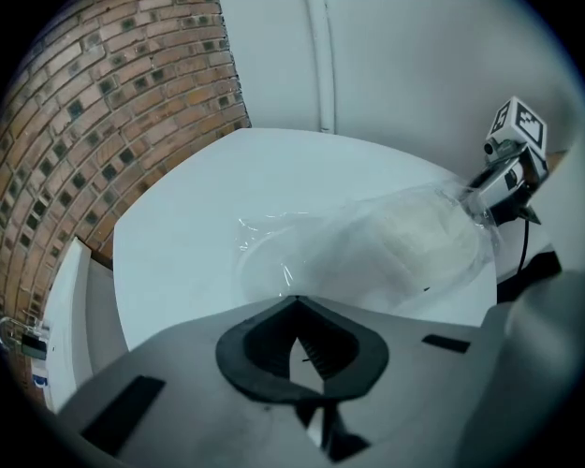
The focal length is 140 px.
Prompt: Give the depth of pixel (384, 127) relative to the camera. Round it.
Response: Looks like 11 in.

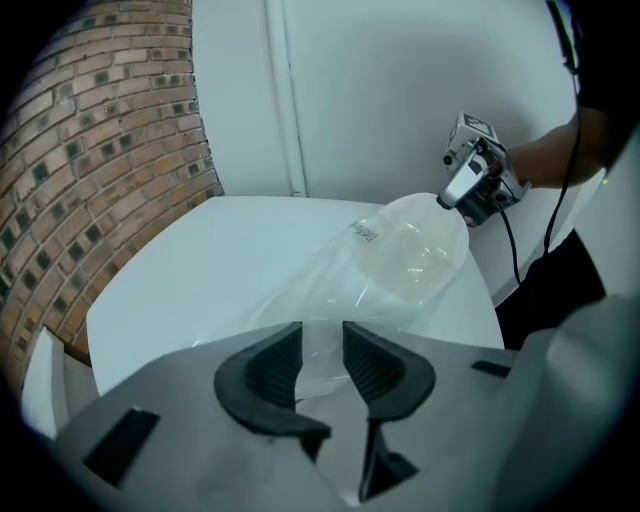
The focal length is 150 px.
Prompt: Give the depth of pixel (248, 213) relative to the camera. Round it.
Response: Looks like 14 in.

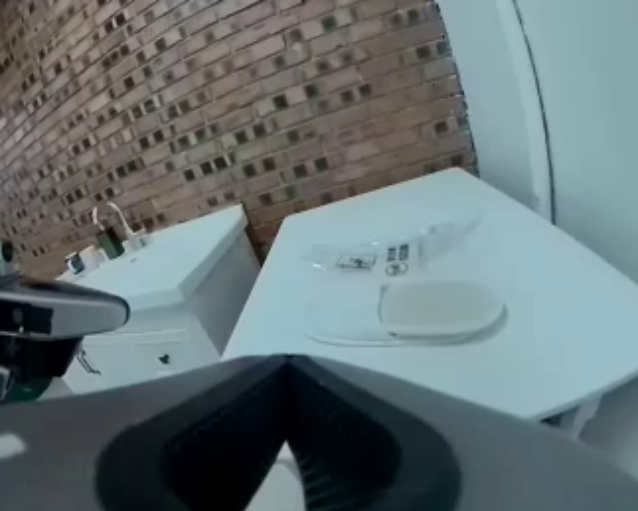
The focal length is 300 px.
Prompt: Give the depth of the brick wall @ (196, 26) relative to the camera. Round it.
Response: Looks like 30 in.

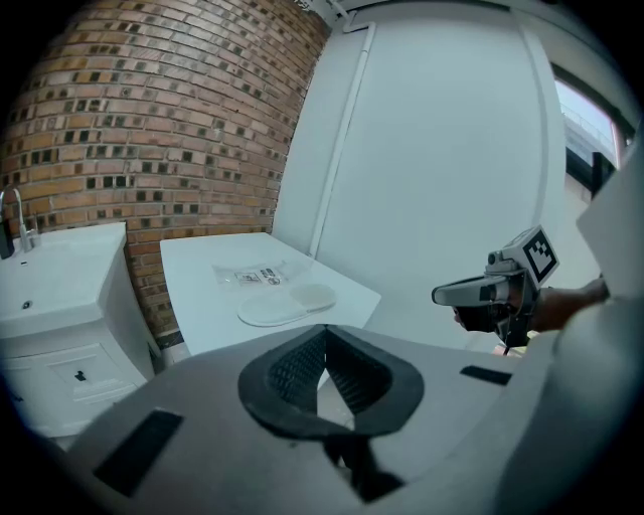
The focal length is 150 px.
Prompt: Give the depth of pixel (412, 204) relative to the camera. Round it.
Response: Looks like 21 in.

